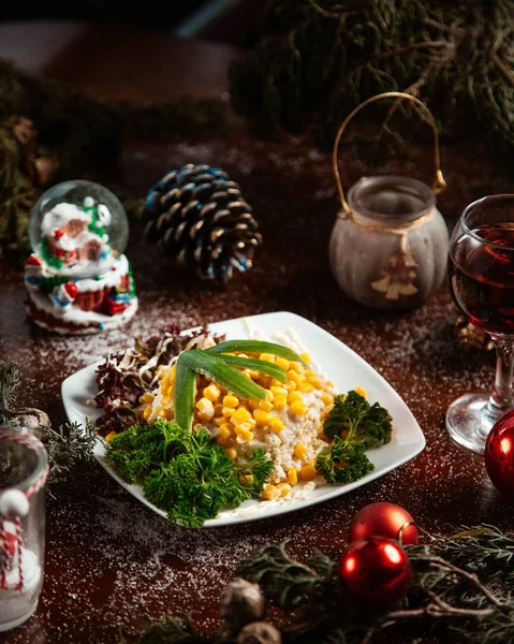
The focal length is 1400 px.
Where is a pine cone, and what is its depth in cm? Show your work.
Position in the image: (202, 222)
Opposite edges: (160, 180), (248, 268)
Apparent span = √((248 − 160)² + (268 − 180)²) = 124 px
Physical span ≈ 10.5 cm
Distance = focal length × physical span ÷ apparent span = 1400 × 10.5 ÷ 124 = 118.5 cm
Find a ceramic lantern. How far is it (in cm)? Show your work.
Position in the image: (390, 234)
Opposite edges: (387, 307), (392, 92)
Apparent span = √((392 − 387)² + (307 − 92)²) = 215 px
Physical span ≈ 17.4 cm
Distance = focal length × physical span ÷ apparent span = 1400 × 17.4 ÷ 215 = 113.3 cm
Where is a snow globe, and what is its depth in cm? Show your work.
Position in the image: (78, 261)
Opposite edges: (75, 180), (82, 333)
Apparent span = √((82 − 75)² + (333 − 180)²) = 153 px
Physical span ≈ 12.3 cm
Distance = focal length × physical span ÷ apparent span = 1400 × 12.3 ÷ 153 = 112.5 cm
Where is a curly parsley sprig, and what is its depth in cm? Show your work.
Position in the image: (186, 471)
Opposite edges: (108, 448), (261, 491)
Apparent span = √((261 − 108)² + (491 − 448)²) = 159 px
Physical span ≈ 10.5 cm
Distance = focal length × physical span ÷ apparent span = 1400 × 10.5 ÷ 159 = 92.5 cm
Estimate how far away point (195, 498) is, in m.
0.912
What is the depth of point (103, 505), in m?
0.952
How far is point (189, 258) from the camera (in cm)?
118.0
